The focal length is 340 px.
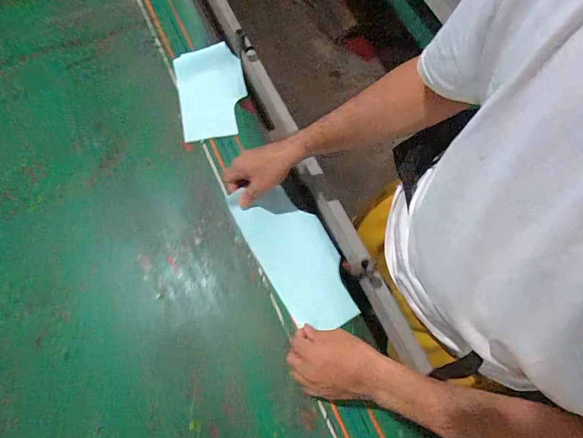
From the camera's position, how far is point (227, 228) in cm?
58.4

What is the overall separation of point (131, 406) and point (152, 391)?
0.034 metres

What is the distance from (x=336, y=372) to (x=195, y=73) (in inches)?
25.04

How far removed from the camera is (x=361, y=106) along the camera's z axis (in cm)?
47.4

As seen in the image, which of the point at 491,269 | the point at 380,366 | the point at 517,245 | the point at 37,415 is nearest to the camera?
the point at 517,245

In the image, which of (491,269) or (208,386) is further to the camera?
(208,386)

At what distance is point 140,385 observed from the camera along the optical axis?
532mm

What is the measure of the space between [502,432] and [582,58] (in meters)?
0.364

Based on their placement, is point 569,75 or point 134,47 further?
point 134,47

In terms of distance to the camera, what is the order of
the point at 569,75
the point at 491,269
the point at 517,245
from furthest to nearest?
the point at 491,269 → the point at 517,245 → the point at 569,75

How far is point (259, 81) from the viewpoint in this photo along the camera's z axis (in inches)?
31.19

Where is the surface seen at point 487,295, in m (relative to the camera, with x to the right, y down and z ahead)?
(0.189, 0.074, 0.330)

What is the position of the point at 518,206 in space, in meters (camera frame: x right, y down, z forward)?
(0.170, -0.009, 0.255)

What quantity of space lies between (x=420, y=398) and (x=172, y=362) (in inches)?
14.60

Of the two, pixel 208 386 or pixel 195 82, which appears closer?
pixel 208 386

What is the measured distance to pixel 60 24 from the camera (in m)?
0.658

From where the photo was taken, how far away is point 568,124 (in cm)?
20.2

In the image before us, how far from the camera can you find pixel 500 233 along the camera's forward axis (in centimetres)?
28.2

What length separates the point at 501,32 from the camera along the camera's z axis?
9.33 inches

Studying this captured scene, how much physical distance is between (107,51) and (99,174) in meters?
0.278

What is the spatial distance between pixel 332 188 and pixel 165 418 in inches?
18.57

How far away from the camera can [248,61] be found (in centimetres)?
73.6

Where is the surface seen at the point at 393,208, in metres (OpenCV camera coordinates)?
(0.183, -0.018, 0.613)
